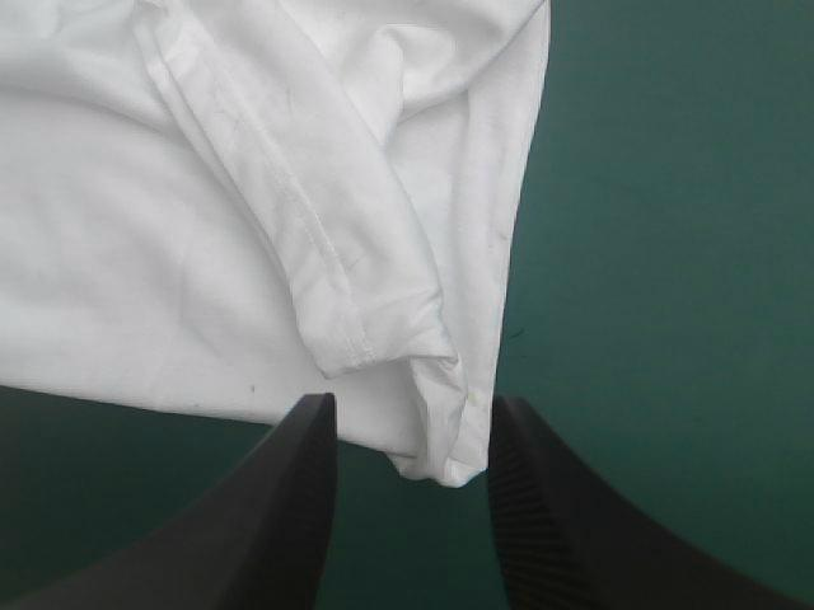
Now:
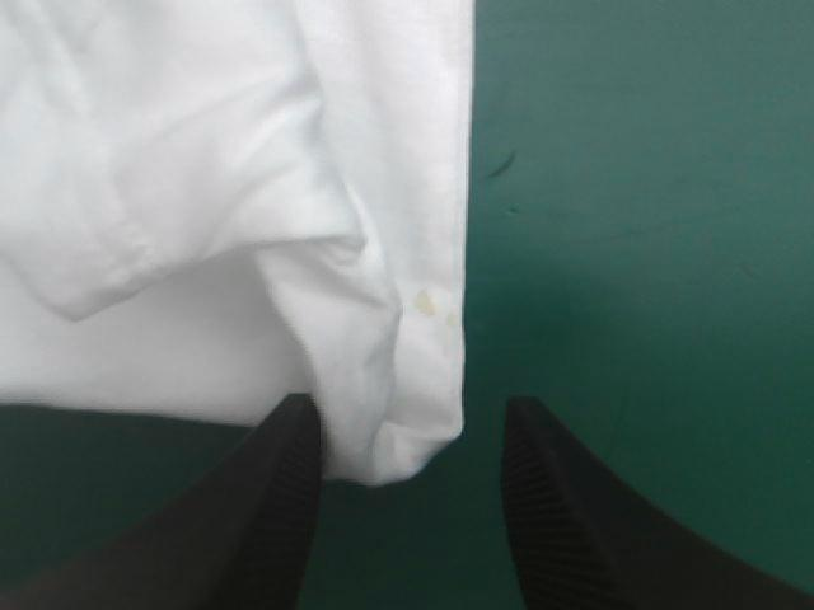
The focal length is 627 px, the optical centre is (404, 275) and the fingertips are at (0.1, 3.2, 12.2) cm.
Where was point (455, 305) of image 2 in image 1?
[490, 398]
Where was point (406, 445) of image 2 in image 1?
[458, 470]
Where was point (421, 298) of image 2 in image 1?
[472, 395]
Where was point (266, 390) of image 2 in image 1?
[392, 431]
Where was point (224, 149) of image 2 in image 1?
[408, 317]
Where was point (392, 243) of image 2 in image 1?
[463, 362]
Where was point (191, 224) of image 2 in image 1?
[391, 344]
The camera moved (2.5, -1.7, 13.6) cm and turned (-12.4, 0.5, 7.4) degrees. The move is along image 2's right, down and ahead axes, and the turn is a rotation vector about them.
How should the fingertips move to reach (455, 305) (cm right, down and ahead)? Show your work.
In image 1: (490, 398)
Lens distortion: small
With the camera's turn undone = (490, 398) rotated by (12.4, -0.5, -7.4) degrees = (489, 250)
Shift in y = 250 - 305 = -55 px
Pixels from centre = 250 - 275 = -25 px
Depth = (focal length * move down - pixels from centre * move ahead) / shift = (627 * (-1.7) - (-25) * 13.6) / (-55) = (-1065.9 - (-340)) / (-55) = -725.9 / (-55) = 13.2 cm
Right of the camera = (x - centre x) * depth / focal length = (455 - 404) * 13.2 / 627 = 1.1 cm
Down from the camera = (y - centre y) * depth / focal length = (305 - 275) * 13.2 / 627 = 0.6 cm
Offset = (right, down, depth) - fingertips = (1.1, 0.6, 13.2) - (0.1, 3.2, 12.2) = (1.0, -2.6, 1.0) cm
Is that point where the fingertips would close? no
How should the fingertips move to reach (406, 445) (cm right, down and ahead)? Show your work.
In image 1: (458, 470)
Lens distortion: small
With the camera's turn undone = (458, 470) rotated by (12.4, -0.5, -7.4) degrees = (466, 321)
Shift in y = 321 - 445 = -124 px
Pixels from centre = 321 - 275 = 46 px
Depth = (focal length * move down - pixels from centre * move ahead) / shift = (627 * (-1.7) - 46 * 13.6) / (-124) = (-1065.9 - 625.6) / (-124) = -1691.5 / (-124) = 13.6 cm
Right of the camera = (x - centre x) * depth / focal length = (406 - 404) * 13.6 / 627 = 0.0 cm
Down from the camera = (y - centre y) * depth / focal length = (445 - 275) * 13.6 / 627 = 3.7 cm
Offset = (right, down, depth) - fingertips = (0.0, 3.7, 13.6) - (0.1, 3.2, 12.2) = (-0.1, 0.5, 1.4) cm
Is that point where the fingertips would close? maybe
